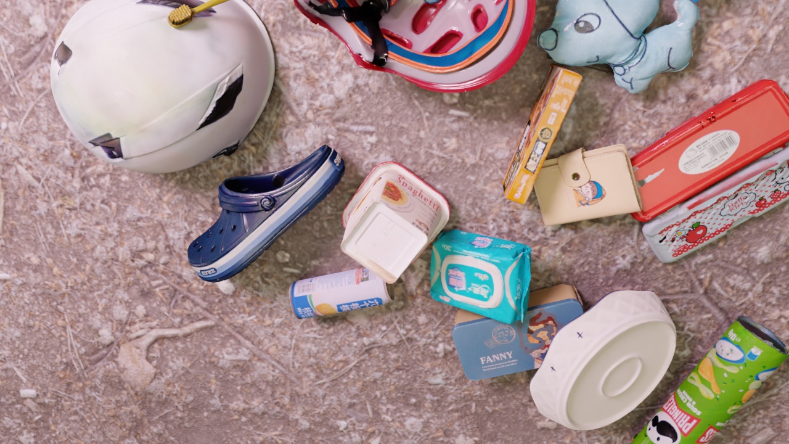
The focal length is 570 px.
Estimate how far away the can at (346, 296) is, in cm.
76.3
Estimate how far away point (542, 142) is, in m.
0.637
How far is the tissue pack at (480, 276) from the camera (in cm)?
70.6
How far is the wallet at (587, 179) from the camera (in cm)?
67.0
